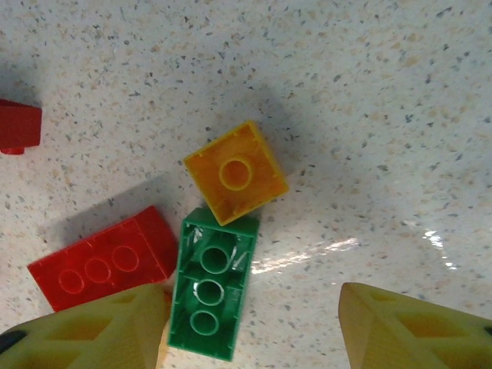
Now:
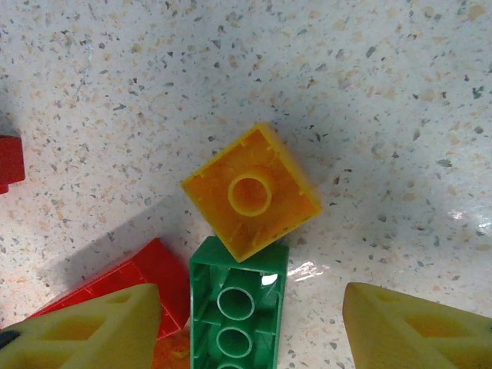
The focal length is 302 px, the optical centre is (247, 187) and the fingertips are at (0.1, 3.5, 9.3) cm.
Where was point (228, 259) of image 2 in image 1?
[213, 223]
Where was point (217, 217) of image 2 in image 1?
[208, 188]
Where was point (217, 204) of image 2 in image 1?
[209, 179]
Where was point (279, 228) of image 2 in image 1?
[255, 202]
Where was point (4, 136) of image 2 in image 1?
[26, 106]
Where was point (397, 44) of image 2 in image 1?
[356, 75]
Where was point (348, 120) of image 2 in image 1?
[316, 127]
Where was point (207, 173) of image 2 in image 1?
[205, 153]
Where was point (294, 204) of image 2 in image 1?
[268, 184]
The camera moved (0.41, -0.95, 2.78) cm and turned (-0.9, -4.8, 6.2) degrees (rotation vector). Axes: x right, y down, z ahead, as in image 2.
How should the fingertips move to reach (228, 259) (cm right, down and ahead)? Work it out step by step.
Match in image 1: (213, 223)
Lens distortion: small
Corrected for the turn = (213, 223) rotated by (0.9, 4.8, -6.2) degrees = (242, 220)
Parallax in y = 220 - 259 = -39 px
Pixels from centre = 220 - 187 = 33 px
Depth = (focal length * move down - pixels from centre * move ahead) / parallax = (302 * (-0.95) - 33 * 2.78) / (-39) = (-286.9 - 91.74) / (-39) = -378.64 / (-39) = 9.7 cm
Right of the camera = (x - centre x) * depth / focal length = (228 - 247) * 9.7 / 302 = -0.6 cm
Down from the camera = (y - centre y) * depth / focal length = (259 - 187) * 9.7 / 302 = 2.3 cm
From the fingertips = (right, down, depth) - fingertips = (-0.6, 2.3, 9.7) - (0.1, 3.5, 9.3) = (-0.7, -1.2, 0.4) cm
If I closed now, would that point be between the fingertips? maybe
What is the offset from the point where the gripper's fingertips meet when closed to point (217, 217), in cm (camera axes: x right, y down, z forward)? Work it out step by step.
Match in image 1: (208, 188)
Lens distortion: small
Corrected for the turn = (208, 188) rotated by (0.9, 4.8, -6.2) degrees = (234, 186)
Parallax in y = 186 - 217 = -31 px
Pixels from centre = 186 - 187 = -1 px
Depth = (focal length * move down - pixels from centre * move ahead) / parallax = (302 * (-0.95) - (-1) * 2.78) / (-31) = (-286.9 - (-2.78)) / (-31) = -284.12 / (-31) = 9.2 cm
Right of the camera = (x - centre x) * depth / focal length = (217 - 247) * 9.2 / 302 = -0.9 cm
Down from the camera = (y - centre y) * depth / focal length = (217 - 187) * 9.2 / 302 = 0.9 cm
From the fingertips = (right, down, depth) - fingertips = (-0.9, 0.9, 9.2) - (0.1, 3.5, 9.3) = (-1.0, -2.6, -0.1) cm
If I closed now, would that point be between the fingertips? no
